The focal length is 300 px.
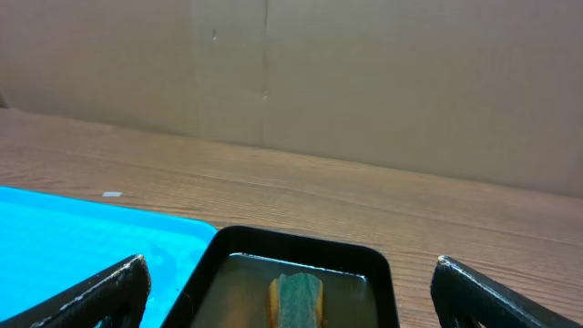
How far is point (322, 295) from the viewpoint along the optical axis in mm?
276

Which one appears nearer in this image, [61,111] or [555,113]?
[555,113]

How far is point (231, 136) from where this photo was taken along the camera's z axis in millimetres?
665

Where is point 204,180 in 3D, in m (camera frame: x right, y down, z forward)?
(-0.145, 0.031, 0.508)

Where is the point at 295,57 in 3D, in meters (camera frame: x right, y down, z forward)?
(0.013, -0.200, 0.563)

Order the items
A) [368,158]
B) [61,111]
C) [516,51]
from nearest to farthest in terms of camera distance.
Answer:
[516,51]
[368,158]
[61,111]

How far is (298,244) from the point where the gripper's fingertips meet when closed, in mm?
245

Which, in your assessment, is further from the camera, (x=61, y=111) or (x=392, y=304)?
(x=61, y=111)

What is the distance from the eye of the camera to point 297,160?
612mm

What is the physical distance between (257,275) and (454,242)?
0.280 m

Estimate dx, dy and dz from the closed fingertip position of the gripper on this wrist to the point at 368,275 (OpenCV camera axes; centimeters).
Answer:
(8.7, 8.8, 22.7)

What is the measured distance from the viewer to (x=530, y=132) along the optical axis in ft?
1.759

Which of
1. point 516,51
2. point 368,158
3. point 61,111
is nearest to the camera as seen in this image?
point 516,51

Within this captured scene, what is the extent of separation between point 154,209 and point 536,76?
25.77 inches

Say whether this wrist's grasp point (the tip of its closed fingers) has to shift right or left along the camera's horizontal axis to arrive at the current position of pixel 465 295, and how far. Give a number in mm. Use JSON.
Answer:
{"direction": "right", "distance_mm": 46}

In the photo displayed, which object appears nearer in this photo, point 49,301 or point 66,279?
point 49,301

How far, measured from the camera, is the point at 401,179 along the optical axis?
0.576 metres

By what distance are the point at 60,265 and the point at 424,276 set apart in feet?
1.333

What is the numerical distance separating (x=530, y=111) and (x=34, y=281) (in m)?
0.753

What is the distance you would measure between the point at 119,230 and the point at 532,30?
681 millimetres

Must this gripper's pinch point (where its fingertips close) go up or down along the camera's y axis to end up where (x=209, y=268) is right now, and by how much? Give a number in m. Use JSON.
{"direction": "down", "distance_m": 0.073}

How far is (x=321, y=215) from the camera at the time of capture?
0.446 m

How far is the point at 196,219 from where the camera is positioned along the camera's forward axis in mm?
412

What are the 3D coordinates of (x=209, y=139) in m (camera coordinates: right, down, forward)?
(-0.180, -0.053, 0.676)

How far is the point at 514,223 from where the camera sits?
46.6 centimetres

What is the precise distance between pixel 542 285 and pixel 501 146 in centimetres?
29.2

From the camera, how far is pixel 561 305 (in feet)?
1.069
